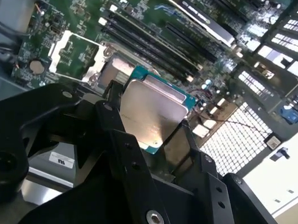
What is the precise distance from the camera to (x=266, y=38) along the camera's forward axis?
325 mm

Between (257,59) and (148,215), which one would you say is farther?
(257,59)

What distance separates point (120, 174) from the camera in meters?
0.072

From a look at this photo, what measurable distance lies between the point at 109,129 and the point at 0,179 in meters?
0.045

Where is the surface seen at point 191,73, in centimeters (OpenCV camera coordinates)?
(6.2, -5.5, 33.0)

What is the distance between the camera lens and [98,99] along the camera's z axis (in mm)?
122

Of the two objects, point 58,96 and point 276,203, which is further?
point 276,203

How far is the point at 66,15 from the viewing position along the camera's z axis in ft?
0.964

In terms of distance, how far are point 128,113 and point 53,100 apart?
0.055m

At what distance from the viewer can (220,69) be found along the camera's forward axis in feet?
1.127

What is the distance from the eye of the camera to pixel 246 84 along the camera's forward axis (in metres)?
0.316

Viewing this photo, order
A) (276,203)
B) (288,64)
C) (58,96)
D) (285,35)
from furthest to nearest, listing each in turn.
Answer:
1. (276,203)
2. (285,35)
3. (288,64)
4. (58,96)

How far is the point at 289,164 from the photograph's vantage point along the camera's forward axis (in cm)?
48.7

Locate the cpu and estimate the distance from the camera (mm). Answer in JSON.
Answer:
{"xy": [152, 111], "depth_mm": 141}

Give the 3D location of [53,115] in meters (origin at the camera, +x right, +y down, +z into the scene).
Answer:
(-0.039, 0.001, 0.090)

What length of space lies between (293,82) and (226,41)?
3.36 inches

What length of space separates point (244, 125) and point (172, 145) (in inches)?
6.62

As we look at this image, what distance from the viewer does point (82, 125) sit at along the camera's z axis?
101 millimetres
